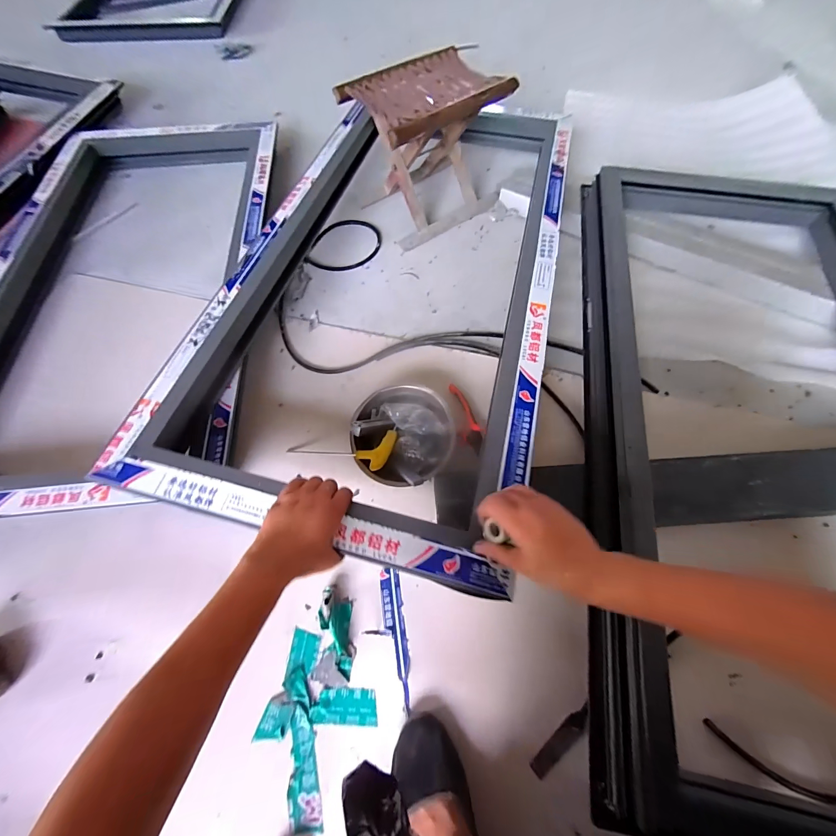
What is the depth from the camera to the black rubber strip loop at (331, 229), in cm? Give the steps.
Edge pixels: (311, 245), (381, 245)
True span across the view ≈ 17.8 cm
Span in the image = 381 − 311 = 70 px
Focal length ≈ 360 px
Depth = focal length × true span / span in the image = 360 × 17.8 / 70 = 91.5 cm
